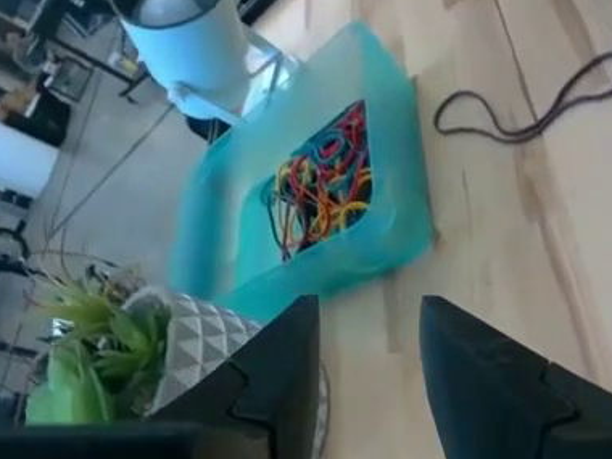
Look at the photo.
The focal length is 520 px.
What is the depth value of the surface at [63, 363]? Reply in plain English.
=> Its depth is about 30 centimetres.
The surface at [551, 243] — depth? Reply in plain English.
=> 27 centimetres.
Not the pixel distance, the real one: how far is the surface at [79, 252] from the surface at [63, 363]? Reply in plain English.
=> My estimate is 410 centimetres.
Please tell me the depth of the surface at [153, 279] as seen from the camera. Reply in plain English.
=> Looks like 286 centimetres.
